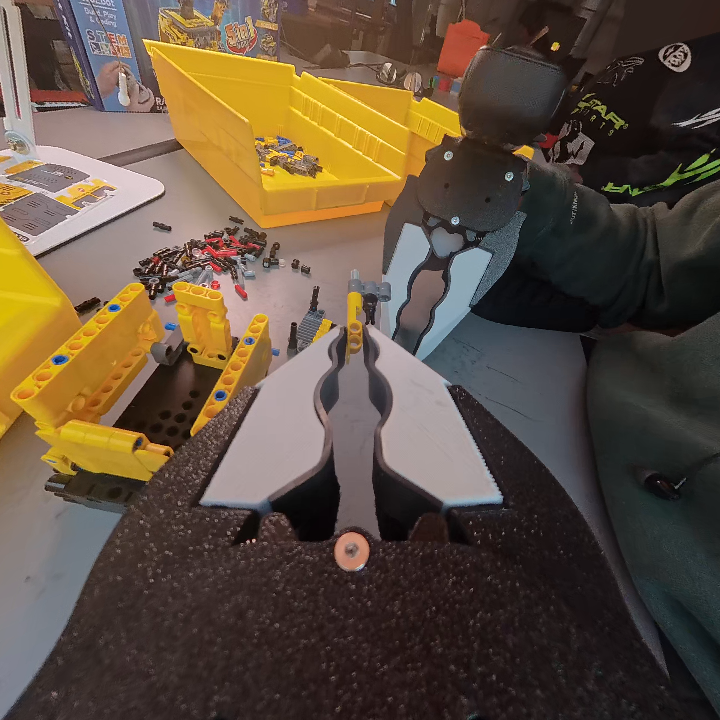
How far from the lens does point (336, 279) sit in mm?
317

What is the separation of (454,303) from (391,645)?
0.699ft

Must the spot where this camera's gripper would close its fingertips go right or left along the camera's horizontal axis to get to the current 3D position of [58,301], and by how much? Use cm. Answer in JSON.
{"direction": "left", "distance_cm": 16.1}

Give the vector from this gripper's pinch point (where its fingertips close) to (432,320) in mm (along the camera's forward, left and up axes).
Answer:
(79, -56, 16)

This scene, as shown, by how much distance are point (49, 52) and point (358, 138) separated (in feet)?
7.23

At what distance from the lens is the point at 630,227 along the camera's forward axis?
0.976 ft

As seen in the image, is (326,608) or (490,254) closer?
(326,608)

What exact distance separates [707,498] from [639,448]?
0.148ft

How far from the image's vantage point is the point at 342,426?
0.21 meters

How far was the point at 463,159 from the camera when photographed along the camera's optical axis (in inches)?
8.24

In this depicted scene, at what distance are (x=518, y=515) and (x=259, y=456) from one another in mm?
59

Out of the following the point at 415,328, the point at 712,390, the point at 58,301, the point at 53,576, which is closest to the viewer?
the point at 53,576

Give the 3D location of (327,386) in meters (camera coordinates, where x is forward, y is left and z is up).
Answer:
(0.101, 0.011, -0.009)

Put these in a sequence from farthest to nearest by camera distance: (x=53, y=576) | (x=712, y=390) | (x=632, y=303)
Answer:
(x=632, y=303), (x=712, y=390), (x=53, y=576)

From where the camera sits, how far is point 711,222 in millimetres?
260

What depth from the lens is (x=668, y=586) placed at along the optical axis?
15.4 cm

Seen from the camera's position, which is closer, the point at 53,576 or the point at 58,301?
the point at 53,576

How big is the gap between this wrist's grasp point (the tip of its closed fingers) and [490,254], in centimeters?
13.1

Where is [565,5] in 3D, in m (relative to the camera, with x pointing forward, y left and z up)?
(2.728, -1.854, 3.202)

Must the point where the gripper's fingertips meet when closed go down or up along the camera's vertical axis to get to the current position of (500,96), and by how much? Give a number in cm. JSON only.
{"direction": "up", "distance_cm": 10.1}

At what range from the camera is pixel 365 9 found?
10.368ft

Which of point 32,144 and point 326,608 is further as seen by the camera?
point 32,144

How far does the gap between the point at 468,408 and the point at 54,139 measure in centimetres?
58.2

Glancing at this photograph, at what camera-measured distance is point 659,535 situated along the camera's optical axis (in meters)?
0.17

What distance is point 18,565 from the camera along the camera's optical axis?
13.2 centimetres

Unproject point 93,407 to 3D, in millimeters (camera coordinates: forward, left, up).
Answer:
(142, 125, -22)

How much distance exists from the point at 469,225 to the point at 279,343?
16.8 centimetres
